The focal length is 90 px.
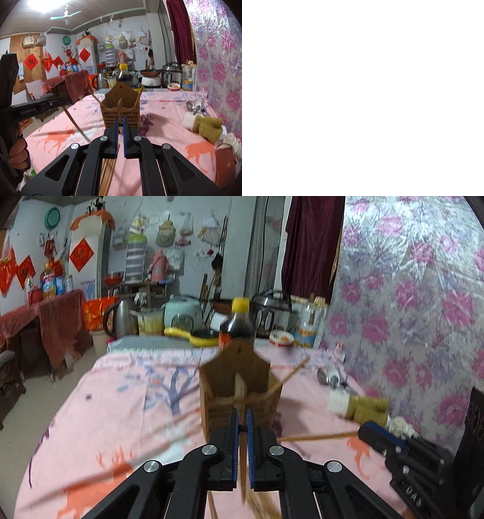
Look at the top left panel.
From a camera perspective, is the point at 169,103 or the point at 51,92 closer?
the point at 169,103

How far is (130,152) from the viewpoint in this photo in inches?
2.58

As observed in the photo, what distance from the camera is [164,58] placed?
1982mm

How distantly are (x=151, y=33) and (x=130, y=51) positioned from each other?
0.764 m

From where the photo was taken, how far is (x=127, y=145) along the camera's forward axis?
73mm

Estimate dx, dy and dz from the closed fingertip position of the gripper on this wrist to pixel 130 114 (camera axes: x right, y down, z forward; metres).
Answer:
(0.033, 0.029, 0.200)

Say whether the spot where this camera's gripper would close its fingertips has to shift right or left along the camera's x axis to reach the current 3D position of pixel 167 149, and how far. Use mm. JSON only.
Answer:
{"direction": "right", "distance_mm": 37}

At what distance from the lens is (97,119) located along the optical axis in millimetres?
462

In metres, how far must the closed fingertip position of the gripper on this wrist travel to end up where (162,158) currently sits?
0.079

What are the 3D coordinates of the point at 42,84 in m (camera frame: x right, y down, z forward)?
(-1.952, -0.287, 1.667)

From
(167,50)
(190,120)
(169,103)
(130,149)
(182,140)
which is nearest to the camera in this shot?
(130,149)

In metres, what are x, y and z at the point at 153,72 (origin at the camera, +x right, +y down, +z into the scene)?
(0.330, -0.246, 0.885)

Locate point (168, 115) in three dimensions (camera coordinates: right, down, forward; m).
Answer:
(0.238, 0.093, 0.418)

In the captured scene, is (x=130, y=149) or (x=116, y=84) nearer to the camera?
(x=130, y=149)

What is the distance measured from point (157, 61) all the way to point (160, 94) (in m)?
1.760

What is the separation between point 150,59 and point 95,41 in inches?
66.62

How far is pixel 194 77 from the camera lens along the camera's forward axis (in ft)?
1.979

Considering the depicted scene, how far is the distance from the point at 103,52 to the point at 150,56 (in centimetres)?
134.0

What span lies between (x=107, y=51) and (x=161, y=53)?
1.352 metres

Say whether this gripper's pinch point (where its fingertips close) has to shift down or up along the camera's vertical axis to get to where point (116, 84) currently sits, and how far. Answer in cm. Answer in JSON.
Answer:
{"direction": "up", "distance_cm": 8.5}

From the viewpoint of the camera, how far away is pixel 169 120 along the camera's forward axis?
0.369 meters

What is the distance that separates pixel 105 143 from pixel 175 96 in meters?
0.666

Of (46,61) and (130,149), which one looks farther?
(46,61)

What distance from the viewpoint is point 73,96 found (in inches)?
70.35

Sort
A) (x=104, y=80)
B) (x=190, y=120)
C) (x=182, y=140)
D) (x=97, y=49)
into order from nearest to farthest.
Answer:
(x=182, y=140)
(x=190, y=120)
(x=104, y=80)
(x=97, y=49)

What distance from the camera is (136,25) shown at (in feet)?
6.465

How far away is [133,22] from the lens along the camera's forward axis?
194.8cm
